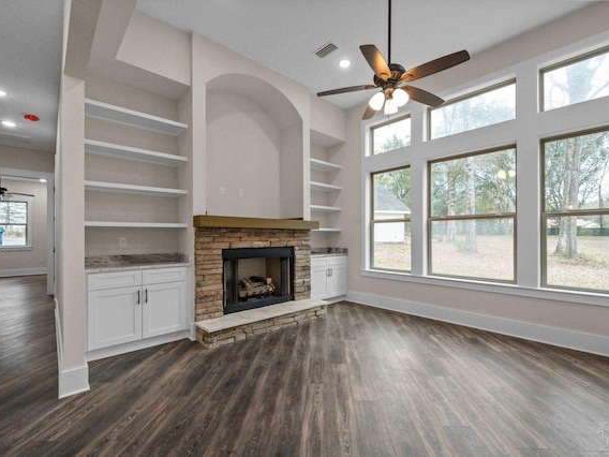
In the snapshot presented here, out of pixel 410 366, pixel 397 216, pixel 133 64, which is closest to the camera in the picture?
pixel 410 366

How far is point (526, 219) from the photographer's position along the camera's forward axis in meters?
3.52

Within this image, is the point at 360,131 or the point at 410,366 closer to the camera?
the point at 410,366

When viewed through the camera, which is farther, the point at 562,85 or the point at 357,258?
the point at 357,258

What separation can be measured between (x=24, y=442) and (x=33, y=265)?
397 inches

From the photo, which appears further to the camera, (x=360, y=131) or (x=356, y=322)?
(x=360, y=131)

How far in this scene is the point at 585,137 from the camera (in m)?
3.21

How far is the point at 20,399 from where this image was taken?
7.73 ft

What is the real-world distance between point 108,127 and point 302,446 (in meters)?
3.82

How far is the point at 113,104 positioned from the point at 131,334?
2637 mm

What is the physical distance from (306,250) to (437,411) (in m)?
3.09

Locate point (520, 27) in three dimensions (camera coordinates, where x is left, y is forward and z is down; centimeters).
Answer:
(-260, 346, -241)

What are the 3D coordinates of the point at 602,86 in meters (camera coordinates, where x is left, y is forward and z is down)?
(-3.23, 3.10, -1.54)

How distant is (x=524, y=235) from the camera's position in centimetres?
353

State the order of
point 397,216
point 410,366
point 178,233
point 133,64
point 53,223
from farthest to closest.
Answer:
1. point 53,223
2. point 397,216
3. point 178,233
4. point 133,64
5. point 410,366

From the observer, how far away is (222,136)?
445 cm

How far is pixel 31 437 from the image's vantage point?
1.91 metres

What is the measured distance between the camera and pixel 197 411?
214 cm

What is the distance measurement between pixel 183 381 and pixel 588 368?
12.1ft

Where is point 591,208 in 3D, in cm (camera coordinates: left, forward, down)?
(-318, 316, -22)

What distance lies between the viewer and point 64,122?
2455 mm

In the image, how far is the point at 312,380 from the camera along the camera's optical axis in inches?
101

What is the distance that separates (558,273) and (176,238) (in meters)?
4.77
